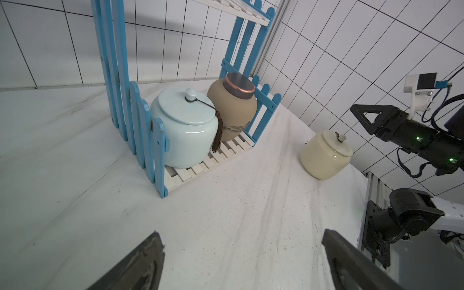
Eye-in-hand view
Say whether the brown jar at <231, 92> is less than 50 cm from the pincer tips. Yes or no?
Yes.
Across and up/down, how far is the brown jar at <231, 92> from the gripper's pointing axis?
Left by 1.7 cm; up by 2.7 cm.
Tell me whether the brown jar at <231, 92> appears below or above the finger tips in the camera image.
Above.
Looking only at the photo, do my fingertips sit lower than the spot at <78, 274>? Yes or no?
No.
